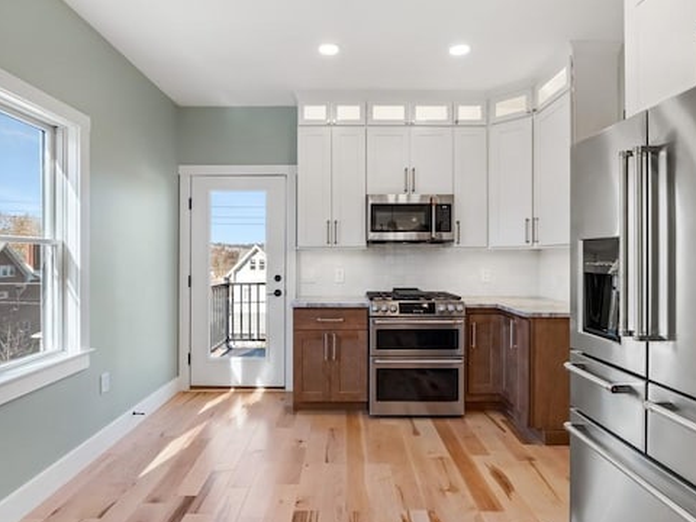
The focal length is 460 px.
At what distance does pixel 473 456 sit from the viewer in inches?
115

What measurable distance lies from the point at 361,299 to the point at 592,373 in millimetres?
2419

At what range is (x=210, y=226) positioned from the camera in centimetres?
440

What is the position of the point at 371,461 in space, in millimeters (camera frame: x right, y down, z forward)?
(147, 1237, 2841)

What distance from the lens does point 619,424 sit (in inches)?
63.1

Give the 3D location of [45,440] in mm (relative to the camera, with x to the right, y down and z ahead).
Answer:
(-1581, 937, 2401)

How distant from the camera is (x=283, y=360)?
441 centimetres

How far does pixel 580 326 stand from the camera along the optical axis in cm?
187

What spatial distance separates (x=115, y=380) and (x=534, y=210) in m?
3.37

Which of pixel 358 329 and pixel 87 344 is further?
pixel 358 329

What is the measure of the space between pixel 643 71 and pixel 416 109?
2.38 meters

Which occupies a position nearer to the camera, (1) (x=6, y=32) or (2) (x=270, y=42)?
(1) (x=6, y=32)

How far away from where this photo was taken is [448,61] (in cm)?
338

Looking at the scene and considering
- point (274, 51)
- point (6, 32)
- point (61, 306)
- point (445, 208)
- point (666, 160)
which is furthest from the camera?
point (445, 208)

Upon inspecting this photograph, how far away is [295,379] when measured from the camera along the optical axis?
374 centimetres

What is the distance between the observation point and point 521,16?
9.01 feet

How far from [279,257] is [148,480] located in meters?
2.24

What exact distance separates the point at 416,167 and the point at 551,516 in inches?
109

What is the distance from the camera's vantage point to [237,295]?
4419 millimetres

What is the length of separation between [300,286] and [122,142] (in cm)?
194

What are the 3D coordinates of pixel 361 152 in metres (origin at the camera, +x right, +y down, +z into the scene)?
(0.12, -0.94, 4.03)

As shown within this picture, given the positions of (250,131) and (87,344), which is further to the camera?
(250,131)

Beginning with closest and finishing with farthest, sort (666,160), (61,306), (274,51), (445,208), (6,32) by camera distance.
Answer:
(666,160), (6,32), (61,306), (274,51), (445,208)
